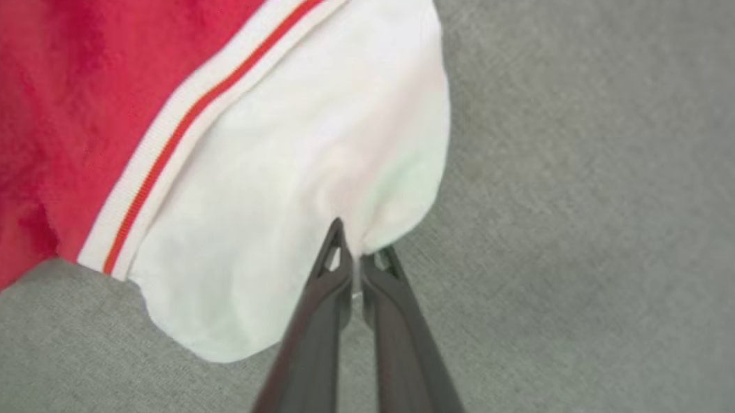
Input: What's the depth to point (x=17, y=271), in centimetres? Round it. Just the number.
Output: 11
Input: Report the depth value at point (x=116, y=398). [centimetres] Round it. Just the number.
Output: 14
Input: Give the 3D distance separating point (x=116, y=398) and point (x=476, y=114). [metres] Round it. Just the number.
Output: 0.20
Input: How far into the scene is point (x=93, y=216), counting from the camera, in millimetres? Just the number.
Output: 113
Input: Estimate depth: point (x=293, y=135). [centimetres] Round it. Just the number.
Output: 12
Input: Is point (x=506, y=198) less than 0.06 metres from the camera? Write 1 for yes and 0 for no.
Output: 0
